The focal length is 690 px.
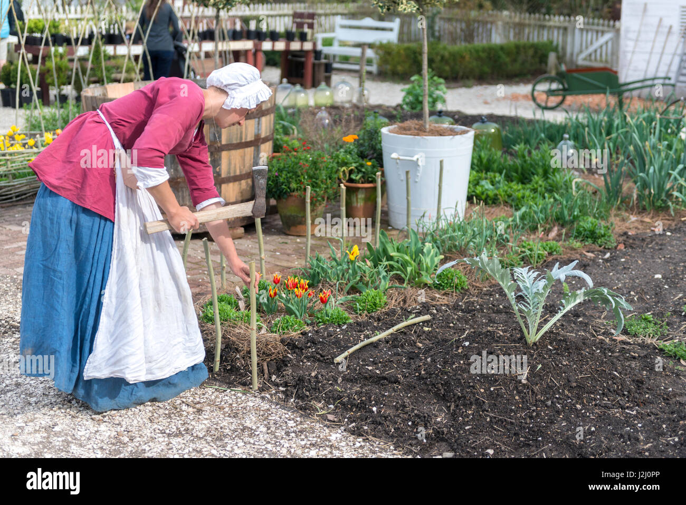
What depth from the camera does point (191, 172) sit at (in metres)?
2.79

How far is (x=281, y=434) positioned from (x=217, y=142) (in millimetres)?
2495

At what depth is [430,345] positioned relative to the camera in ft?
10.2

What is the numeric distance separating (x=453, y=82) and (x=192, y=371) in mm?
12635

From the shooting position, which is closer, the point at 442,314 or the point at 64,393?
the point at 64,393

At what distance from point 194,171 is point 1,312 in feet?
5.45

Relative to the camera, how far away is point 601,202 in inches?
193

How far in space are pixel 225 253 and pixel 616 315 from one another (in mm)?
1589

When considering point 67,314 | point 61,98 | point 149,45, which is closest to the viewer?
point 67,314

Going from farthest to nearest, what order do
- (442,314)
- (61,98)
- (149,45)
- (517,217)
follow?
(61,98), (149,45), (517,217), (442,314)

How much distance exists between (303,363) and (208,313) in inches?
24.8

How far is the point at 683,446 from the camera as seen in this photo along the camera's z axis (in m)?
2.38

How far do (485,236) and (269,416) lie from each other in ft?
6.35

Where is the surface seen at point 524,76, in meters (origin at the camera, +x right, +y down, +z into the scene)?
(4.13, -4.01, 15.70)

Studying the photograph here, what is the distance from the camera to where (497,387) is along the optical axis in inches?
107

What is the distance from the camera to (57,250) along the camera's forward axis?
254 centimetres

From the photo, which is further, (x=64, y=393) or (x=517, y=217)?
(x=517, y=217)

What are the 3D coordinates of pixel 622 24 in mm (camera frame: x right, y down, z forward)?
(4702, -3845, 11586)

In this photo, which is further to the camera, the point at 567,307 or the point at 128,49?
the point at 128,49

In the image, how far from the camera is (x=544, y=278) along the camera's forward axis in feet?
12.2

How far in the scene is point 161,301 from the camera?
2.71 meters

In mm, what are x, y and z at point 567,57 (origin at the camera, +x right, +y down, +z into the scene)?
(5153, -4491, 15836)

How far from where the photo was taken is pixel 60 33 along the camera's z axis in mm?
10086
